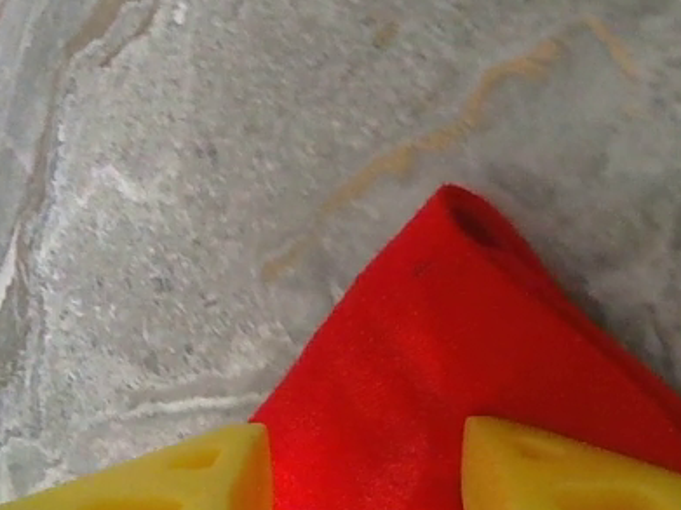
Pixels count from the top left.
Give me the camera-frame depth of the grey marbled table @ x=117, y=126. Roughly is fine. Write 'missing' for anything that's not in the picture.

5 in

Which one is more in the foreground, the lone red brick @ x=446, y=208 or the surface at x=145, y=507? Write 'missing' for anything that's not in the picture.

missing

